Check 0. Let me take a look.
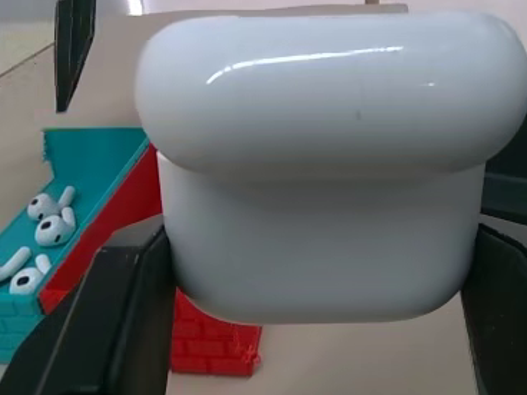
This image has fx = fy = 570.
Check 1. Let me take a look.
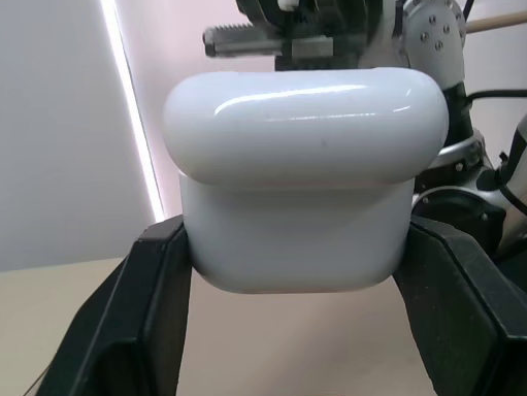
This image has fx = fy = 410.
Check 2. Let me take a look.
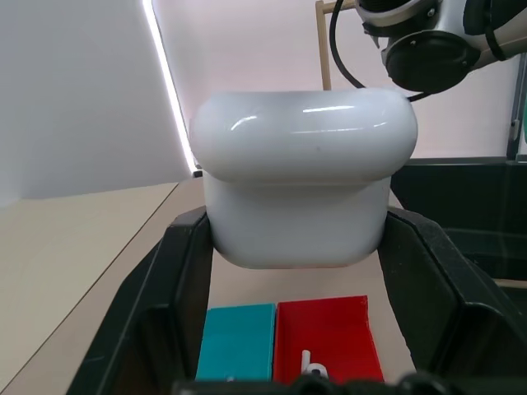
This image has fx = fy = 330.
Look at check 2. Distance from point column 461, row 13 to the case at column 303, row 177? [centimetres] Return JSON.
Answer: {"value_cm": 26.9}
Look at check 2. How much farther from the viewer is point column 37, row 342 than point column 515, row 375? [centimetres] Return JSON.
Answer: {"value_cm": 26.1}
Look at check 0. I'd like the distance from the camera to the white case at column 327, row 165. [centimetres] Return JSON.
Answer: {"value_cm": 7.3}
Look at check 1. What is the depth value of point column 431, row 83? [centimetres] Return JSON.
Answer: {"value_cm": 7.3}
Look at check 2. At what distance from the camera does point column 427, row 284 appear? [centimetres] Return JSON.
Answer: {"value_cm": 6.7}
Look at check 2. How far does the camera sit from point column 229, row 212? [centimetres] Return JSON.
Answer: {"value_cm": 8.7}
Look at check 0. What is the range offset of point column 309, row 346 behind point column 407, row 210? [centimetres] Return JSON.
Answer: {"value_cm": 12.2}
